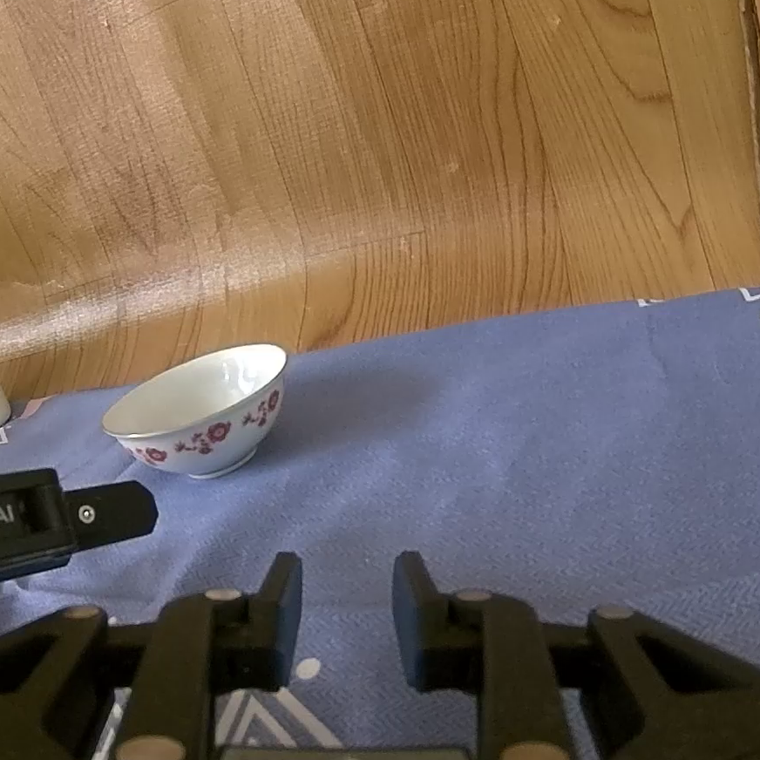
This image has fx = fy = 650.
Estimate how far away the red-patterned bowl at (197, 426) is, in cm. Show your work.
Physical size ≈ 7.3 cm
Edges: (128, 449), (283, 386)
Size in the image = √((283 − 128)² + (449 − 386)²) = 167 px
Distance = focal length × physical size ÷ size in the image = 650 × 7.3 ÷ 167 = 28.4 cm
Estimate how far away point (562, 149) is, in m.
0.366
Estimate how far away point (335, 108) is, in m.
0.394
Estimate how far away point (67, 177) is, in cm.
48.1
